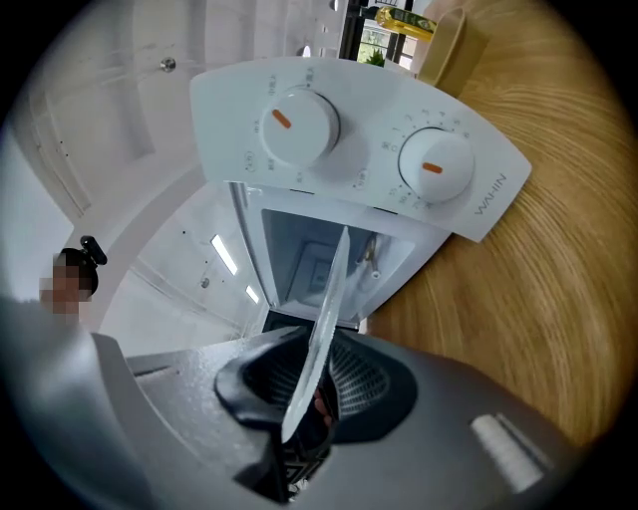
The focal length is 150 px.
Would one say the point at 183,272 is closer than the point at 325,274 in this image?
No

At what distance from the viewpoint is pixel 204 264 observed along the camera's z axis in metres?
2.959

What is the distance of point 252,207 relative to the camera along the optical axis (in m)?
0.152

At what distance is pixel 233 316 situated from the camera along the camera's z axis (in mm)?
4170

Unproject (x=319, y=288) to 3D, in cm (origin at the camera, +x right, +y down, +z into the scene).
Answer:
(-0.3, 10.2, 45.4)

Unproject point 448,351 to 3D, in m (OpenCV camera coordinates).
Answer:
(0.133, 0.101, 0.113)

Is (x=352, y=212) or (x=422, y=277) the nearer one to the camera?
(x=352, y=212)

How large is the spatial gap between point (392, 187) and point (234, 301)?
16.726ft

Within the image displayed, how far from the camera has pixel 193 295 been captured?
2.677 meters

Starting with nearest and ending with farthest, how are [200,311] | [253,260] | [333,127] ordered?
[333,127] → [253,260] → [200,311]

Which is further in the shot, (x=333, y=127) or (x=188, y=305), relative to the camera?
(x=188, y=305)

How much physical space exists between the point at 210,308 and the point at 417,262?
441.7 cm

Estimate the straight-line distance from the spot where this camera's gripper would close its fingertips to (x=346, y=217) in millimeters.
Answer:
102

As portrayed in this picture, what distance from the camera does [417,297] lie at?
197 millimetres

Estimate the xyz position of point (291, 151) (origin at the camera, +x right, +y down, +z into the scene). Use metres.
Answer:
(-0.015, -0.053, 0.068)

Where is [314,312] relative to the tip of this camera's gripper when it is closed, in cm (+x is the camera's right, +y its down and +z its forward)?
(-0.9, 9.6, 27.0)

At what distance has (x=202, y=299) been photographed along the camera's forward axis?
2.945m

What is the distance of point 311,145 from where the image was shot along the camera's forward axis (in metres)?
0.066

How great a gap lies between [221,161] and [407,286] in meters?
0.285

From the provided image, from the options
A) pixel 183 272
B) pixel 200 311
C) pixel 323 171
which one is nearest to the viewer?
pixel 323 171

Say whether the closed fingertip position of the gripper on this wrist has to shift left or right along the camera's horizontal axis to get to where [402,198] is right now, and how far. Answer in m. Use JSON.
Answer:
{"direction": "right", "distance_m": 0.062}

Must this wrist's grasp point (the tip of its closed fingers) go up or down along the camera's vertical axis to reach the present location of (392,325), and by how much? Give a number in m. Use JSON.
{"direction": "down", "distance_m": 0.074}

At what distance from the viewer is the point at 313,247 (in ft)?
1.746

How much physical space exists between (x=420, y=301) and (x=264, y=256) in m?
0.237

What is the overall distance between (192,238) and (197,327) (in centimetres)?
206.8

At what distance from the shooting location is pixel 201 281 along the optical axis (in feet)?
9.468

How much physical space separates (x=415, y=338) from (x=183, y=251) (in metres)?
3.567
